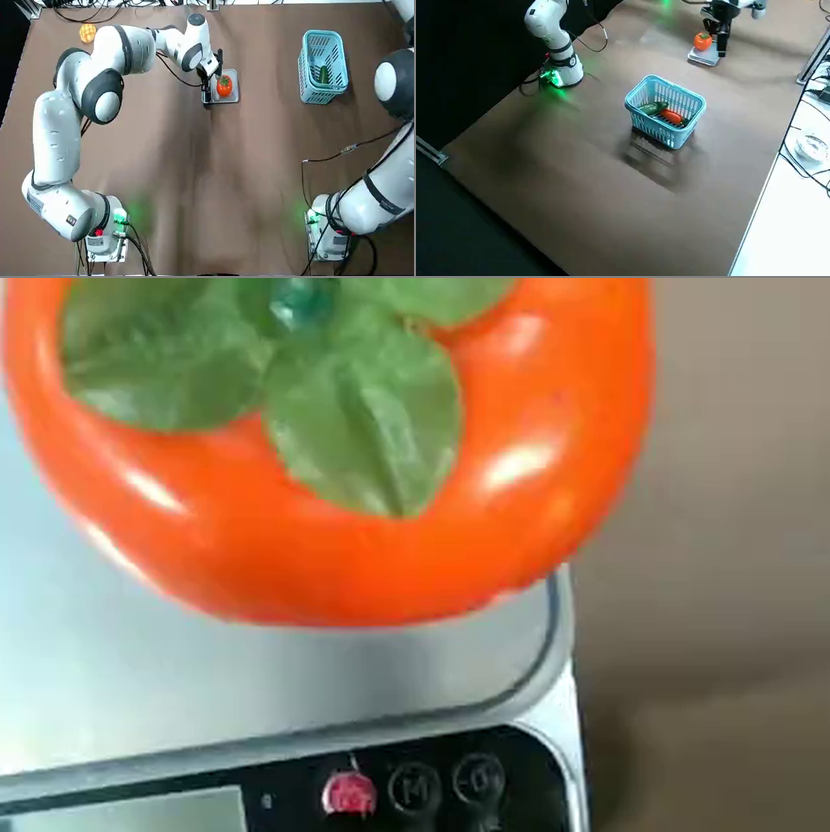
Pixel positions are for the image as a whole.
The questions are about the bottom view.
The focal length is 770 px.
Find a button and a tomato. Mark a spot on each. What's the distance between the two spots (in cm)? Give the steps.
Button: at (348, 795), depth ≈ 17.0 cm
Tomato: at (335, 379), depth ≈ 8.2 cm
Gap in the image plane ≈ 6.6 cm
Depth gap = 17.0 - 8.2 = 8.8 cm
Total distance = √(gap in the image plane² + depth gap²) = √(6.6² + 8.8²) = 11.0 cm
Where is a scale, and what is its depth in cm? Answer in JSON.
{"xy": [89, 597], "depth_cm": 14.7}
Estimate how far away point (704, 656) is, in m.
0.195
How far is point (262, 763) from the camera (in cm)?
16.9
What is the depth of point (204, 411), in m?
0.081
